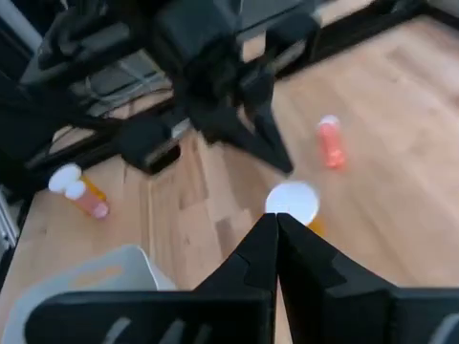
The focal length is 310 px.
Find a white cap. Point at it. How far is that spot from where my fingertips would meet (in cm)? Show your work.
Where the fingertips would meet: at (281, 223), depth: about 10.9 cm
White cap: at (68, 173), depth: about 42.4 cm
Ahead = object depth - fingertip depth = 42.4 - 10.9 = 31.5 cm
Right of the fingertips: about -26.2 cm
Down from the fingertips: about -1.5 cm
Distance = sqrt(ahead^2 + right^2 + down^2) = sqrt(31.5^2 + (-26.2)^2 + (-1.5)^2) = 41.0 cm
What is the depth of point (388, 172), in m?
0.334
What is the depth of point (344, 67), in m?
0.480
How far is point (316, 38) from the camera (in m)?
0.271
